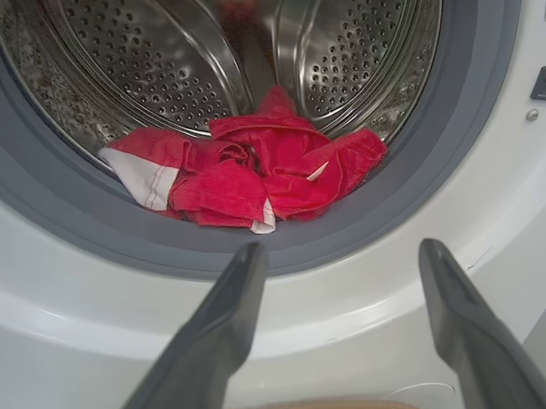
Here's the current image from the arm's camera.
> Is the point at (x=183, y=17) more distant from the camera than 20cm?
Yes
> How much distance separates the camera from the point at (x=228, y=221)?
Maybe 33.4cm.
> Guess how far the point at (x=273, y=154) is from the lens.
Maybe 35.8cm.
